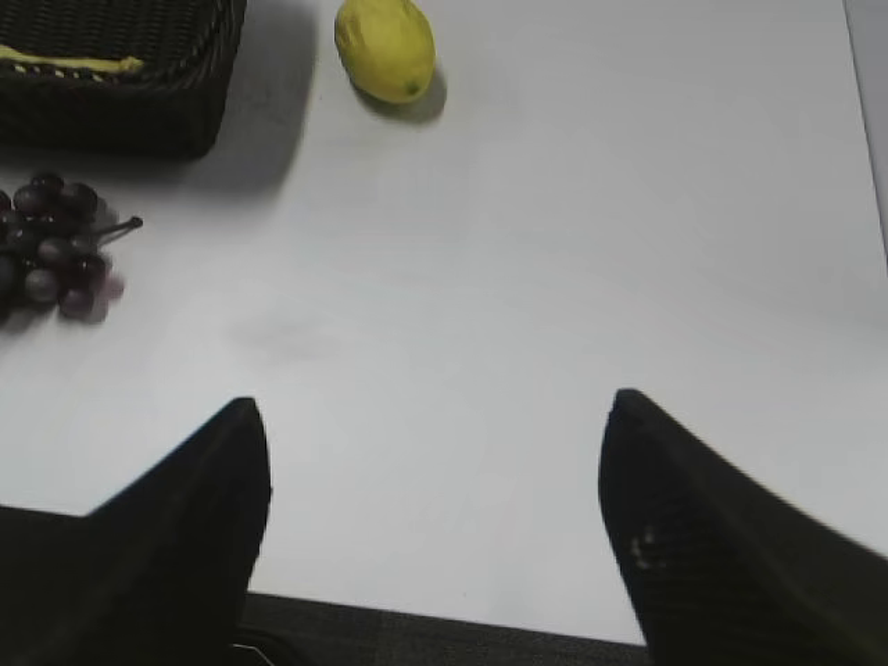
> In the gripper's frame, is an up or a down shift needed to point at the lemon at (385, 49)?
up
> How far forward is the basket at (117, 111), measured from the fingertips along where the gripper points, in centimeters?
27.7 centimeters
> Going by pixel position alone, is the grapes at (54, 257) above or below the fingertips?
above
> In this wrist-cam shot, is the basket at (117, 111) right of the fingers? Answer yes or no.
no
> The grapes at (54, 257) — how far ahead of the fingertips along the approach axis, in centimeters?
24.6 centimeters
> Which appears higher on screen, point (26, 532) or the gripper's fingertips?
the gripper's fingertips
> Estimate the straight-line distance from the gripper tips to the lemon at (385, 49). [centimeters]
35.1 centimeters
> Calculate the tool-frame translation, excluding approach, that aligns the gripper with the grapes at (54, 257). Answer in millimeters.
left by 199 millimeters, down by 52 millimeters
